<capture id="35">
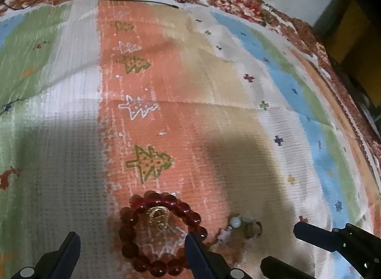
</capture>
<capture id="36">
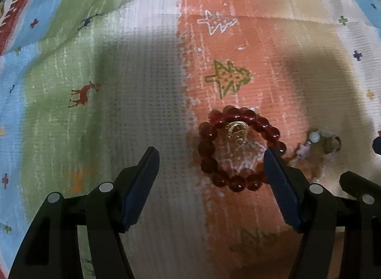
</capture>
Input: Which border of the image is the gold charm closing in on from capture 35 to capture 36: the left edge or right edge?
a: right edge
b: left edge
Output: a: right edge
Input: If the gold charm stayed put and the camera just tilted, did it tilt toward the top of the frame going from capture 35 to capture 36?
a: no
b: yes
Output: a: no
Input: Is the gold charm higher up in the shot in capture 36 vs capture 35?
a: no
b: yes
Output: b: yes
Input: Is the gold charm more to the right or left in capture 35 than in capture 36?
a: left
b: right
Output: a: left
